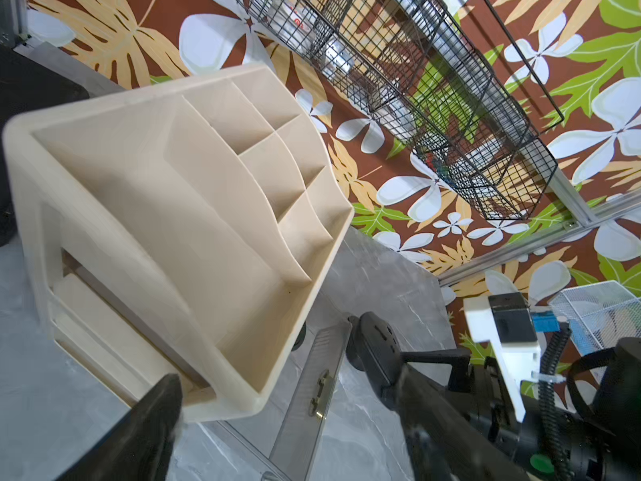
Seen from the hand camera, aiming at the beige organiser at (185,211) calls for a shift up.
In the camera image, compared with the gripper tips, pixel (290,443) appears lower.
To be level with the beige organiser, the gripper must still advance 5 inches.
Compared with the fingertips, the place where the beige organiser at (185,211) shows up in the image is higher.
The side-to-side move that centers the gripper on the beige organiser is 3 inches to the left.
